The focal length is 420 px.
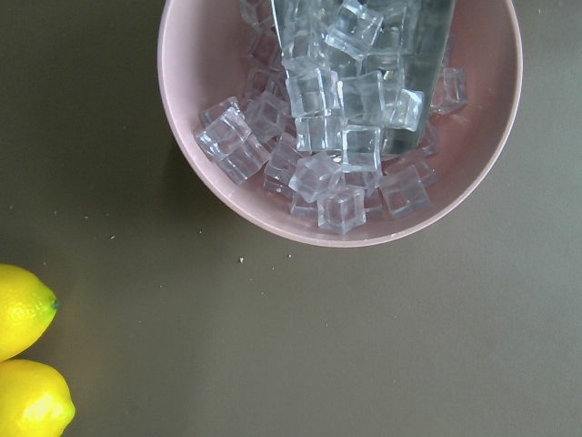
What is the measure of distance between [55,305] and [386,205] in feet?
0.766

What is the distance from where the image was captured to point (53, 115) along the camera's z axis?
1.033ft

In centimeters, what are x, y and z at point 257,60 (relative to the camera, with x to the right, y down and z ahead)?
(-2.4, -11.1, 29.8)

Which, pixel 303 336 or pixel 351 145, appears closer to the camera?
pixel 351 145

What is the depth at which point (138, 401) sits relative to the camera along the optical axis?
325 millimetres

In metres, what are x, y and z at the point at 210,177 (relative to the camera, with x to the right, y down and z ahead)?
(-0.045, -0.022, 0.233)

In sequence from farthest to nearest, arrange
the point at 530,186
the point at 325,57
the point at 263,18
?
the point at 530,186 → the point at 263,18 → the point at 325,57

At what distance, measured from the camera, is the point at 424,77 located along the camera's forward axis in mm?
238

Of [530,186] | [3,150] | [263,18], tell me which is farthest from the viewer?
[530,186]

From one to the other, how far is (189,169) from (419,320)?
21.5 centimetres

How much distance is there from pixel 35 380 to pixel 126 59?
0.234m

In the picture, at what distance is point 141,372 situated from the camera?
32.5cm

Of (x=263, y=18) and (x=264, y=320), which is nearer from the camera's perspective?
(x=263, y=18)

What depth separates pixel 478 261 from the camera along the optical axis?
335 millimetres

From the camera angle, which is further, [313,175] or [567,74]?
[567,74]

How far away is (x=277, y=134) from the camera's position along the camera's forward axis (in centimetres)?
26.9

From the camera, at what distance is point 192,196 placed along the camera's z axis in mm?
322

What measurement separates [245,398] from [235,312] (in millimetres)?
68

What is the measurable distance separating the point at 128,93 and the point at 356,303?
0.238 m

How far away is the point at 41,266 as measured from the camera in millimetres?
318

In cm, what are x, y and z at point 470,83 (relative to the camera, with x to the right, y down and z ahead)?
(11.5, -8.6, 27.0)

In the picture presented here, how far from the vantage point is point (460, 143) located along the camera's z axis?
27.2cm

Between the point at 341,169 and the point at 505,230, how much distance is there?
0.559 ft
